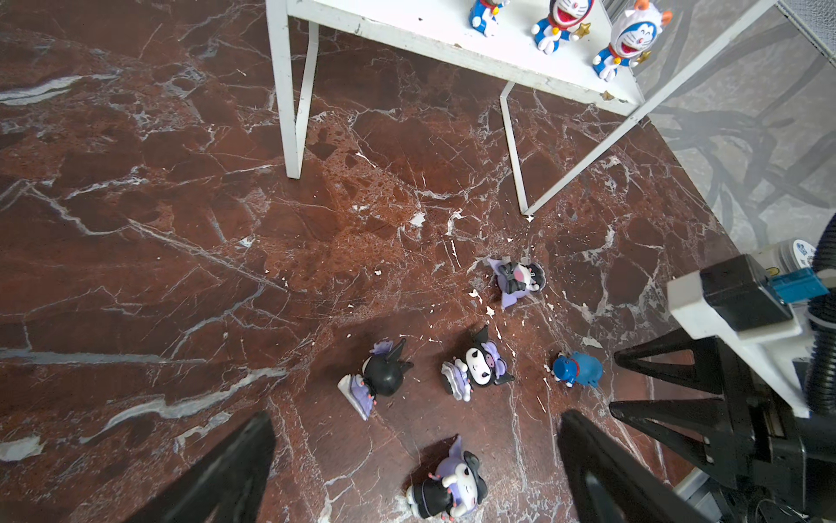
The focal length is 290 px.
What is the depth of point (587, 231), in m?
0.41
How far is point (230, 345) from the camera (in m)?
0.24
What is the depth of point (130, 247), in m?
0.24
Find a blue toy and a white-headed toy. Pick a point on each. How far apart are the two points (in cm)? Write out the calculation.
Blue toy: at (579, 369), depth ≈ 29.7 cm
White-headed toy: at (637, 28), depth ≈ 20.9 cm
Gap in the image plane ≈ 25.8 cm
Depth gap = 29.7 - 20.9 = 8.8 cm
Distance = sqrt(gap in the image plane^2 + depth gap^2) = sqrt(25.8^2 + 8.8^2) = 27.3 cm
